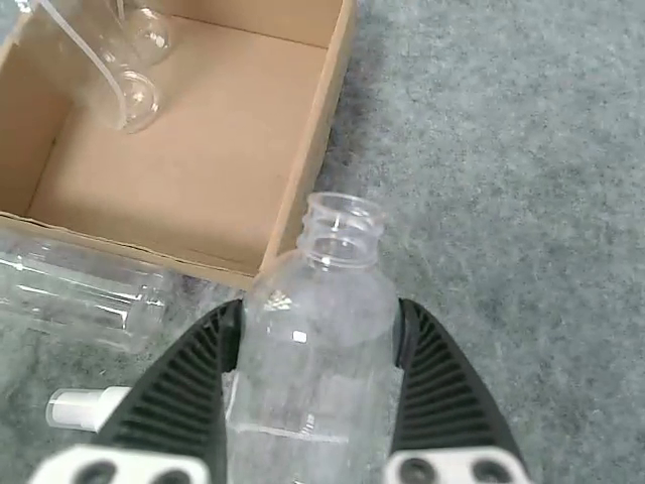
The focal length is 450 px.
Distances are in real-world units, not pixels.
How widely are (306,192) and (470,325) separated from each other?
10.9 cm

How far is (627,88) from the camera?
0.278 metres

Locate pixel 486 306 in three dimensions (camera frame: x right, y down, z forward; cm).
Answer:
(8.1, 3.3, 24.0)

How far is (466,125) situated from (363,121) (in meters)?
0.061

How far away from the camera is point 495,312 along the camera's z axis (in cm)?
23.9

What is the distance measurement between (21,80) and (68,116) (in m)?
0.043

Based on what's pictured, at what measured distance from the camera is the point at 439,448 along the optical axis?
84 mm

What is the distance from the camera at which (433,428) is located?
8.9cm

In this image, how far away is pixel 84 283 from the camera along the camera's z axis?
0.785 feet

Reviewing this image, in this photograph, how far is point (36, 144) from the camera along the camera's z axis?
245 millimetres

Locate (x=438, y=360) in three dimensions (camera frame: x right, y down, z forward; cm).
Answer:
(2.5, 2.8, 10.7)

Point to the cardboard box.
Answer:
(321,140)

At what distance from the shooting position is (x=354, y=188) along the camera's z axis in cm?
25.9

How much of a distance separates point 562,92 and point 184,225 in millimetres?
238

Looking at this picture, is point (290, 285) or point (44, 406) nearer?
point (290, 285)

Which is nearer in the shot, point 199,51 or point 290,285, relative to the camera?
point 290,285

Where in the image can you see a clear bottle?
(321, 354)

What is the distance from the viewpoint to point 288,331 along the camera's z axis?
12.1cm
